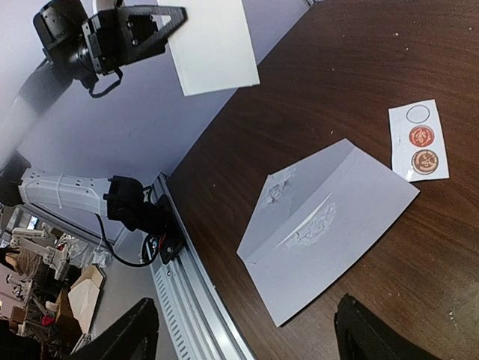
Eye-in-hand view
Someone who gets it right says the envelope at (325, 208) is on which side of the gripper in the camera view, left or right?
right
Which object has less sideways clearance from the picture's left border, the envelope at (325, 208) or the small white sticker strip at (420, 159)?
the envelope
